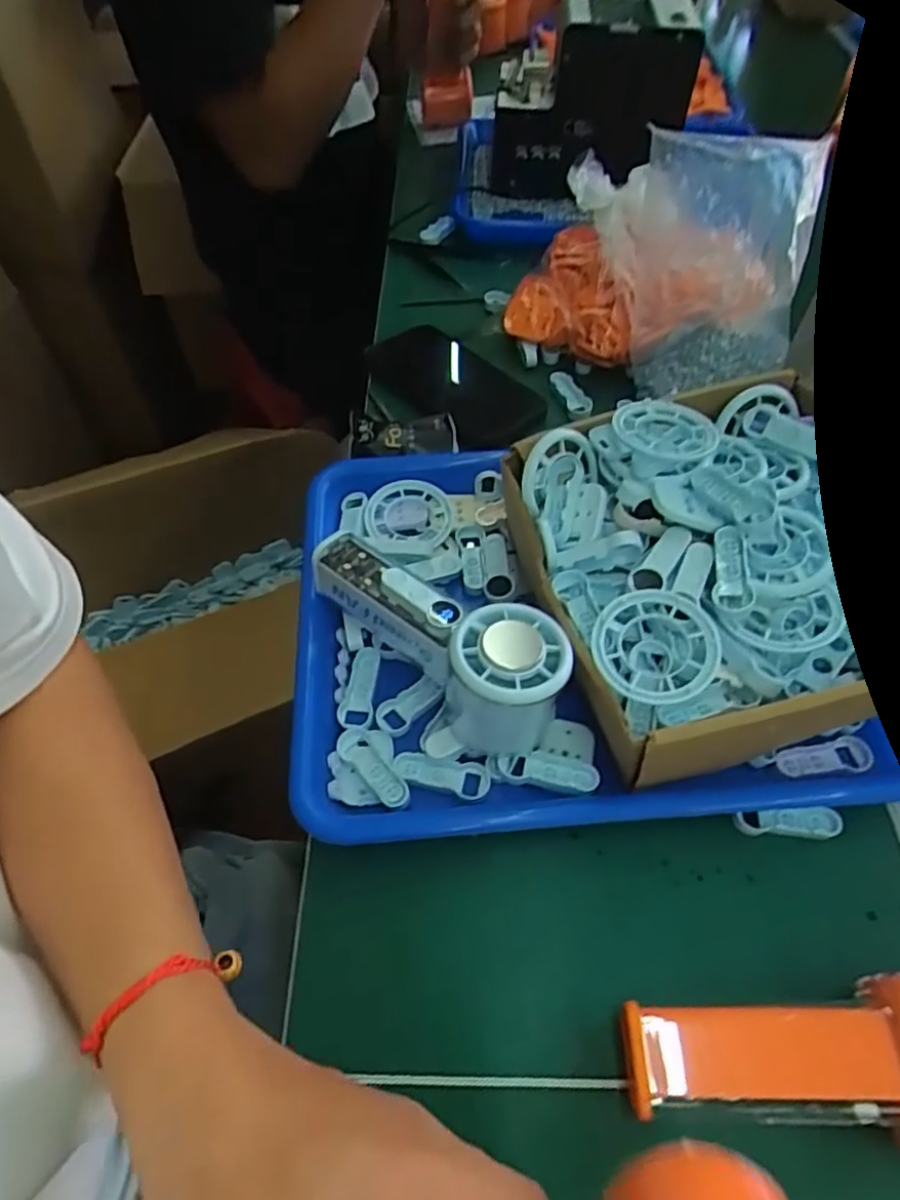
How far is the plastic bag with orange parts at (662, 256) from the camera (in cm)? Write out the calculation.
Opposite edges: (511, 297), (795, 297)
Real size ≈ 20.5 cm
Apparent size = 795 - 511 = 284 px
Focal length ≈ 670 px
Depth = focal length · real size / apparent size = 670 · 20.5 / 284 = 48.4 cm
